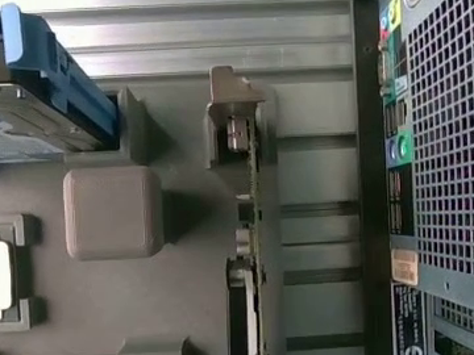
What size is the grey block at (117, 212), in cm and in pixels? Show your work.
Physical span ≈ 3.0 cm
Opposite edges: (64, 215), (160, 210)
Span in pixels = √((160 − 64)² + (215 − 210)²) = 96 px
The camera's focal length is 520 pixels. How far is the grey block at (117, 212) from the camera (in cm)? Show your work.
Depth = focal length × physical span ÷ span in pixels = 520 × 3.0 ÷ 96 = 16.2 cm
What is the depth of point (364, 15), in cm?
28.8
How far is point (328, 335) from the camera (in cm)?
31.1
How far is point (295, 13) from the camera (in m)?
0.305
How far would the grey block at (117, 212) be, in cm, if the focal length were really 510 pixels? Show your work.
Depth = focal length × physical span ÷ span in pixels = 510 × 3.0 ÷ 96 = 15.9 cm
